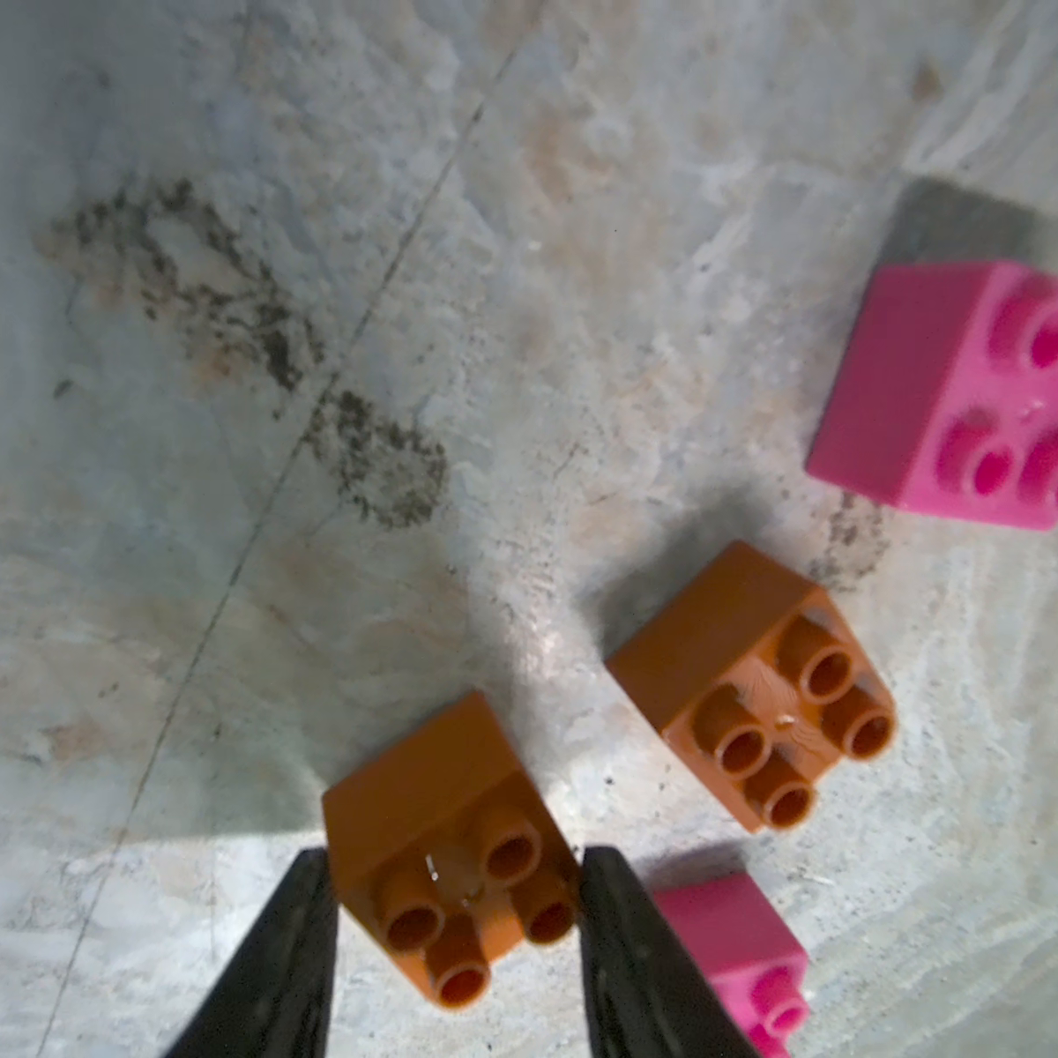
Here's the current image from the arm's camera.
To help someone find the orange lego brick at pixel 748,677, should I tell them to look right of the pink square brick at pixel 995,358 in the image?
no
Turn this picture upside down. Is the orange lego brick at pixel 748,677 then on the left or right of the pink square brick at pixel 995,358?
right
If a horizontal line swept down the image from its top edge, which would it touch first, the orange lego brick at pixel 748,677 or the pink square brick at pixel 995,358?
the pink square brick
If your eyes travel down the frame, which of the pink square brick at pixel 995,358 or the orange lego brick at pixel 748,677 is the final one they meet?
the orange lego brick
